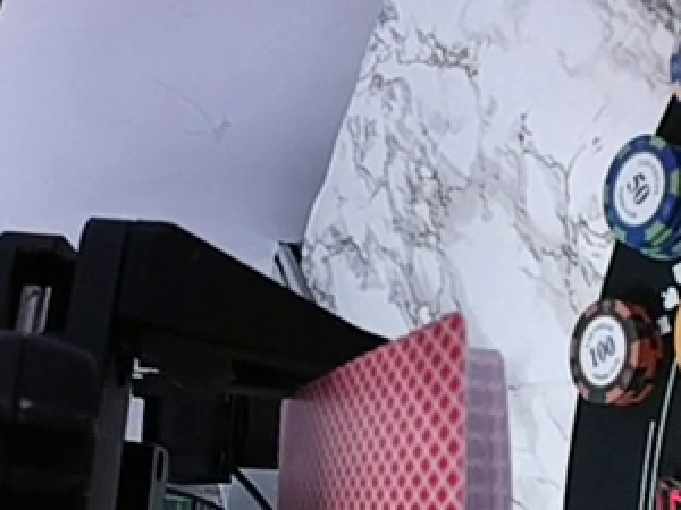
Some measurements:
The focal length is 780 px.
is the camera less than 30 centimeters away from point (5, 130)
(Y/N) N
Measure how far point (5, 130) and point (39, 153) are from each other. Straight line: 3.7 centimeters.
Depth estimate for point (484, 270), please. About 39.8 centimeters.
